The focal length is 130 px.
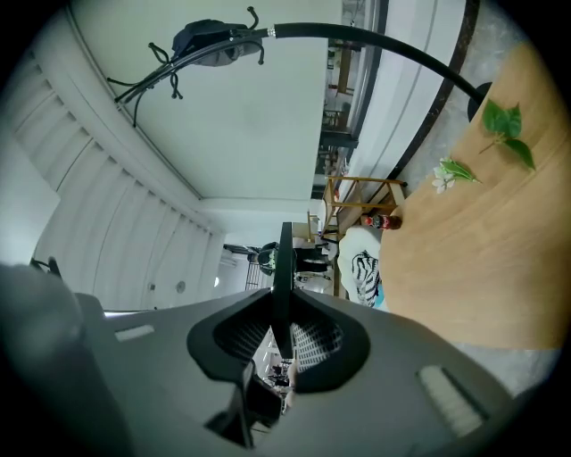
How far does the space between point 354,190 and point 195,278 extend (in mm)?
3078

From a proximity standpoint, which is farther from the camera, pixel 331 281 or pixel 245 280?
pixel 245 280

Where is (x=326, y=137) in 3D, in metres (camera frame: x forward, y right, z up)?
(1.044, 0.387, 0.779)

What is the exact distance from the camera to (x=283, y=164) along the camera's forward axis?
1332mm

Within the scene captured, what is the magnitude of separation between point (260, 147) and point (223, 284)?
24.517 ft

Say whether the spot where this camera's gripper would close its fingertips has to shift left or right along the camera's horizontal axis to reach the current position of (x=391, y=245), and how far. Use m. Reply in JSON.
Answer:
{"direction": "right", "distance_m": 0.520}

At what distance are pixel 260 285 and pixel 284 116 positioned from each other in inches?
295.84

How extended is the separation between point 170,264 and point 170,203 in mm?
991

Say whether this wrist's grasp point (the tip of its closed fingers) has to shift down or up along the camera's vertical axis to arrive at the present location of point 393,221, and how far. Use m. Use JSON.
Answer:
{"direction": "up", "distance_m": 0.069}

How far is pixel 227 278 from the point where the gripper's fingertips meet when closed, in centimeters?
798.7

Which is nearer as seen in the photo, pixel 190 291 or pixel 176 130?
pixel 176 130

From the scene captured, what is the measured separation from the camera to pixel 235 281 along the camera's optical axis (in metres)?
6.98

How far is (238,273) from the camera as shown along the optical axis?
23.474 feet

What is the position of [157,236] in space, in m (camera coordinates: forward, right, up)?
(1.568, -1.849, -0.170)

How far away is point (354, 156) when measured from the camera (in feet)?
3.68

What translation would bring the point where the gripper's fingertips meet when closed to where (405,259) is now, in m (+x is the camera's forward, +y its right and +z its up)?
(0.320, 0.505, -0.084)

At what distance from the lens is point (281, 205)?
1.89 metres

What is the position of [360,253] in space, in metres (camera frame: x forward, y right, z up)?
(1.022, 0.655, -0.238)

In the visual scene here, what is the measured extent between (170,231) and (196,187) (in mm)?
844

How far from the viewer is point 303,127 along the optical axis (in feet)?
3.05

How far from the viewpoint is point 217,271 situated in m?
2.77

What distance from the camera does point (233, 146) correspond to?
115.4 cm

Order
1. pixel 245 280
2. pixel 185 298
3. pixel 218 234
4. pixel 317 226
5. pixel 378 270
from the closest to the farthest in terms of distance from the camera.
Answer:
pixel 378 270
pixel 317 226
pixel 185 298
pixel 218 234
pixel 245 280

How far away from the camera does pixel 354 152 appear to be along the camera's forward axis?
3.622 ft

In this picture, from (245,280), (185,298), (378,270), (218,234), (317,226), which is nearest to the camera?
(378,270)

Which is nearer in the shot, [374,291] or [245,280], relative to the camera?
[374,291]

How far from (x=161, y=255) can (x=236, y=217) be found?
53.89 inches
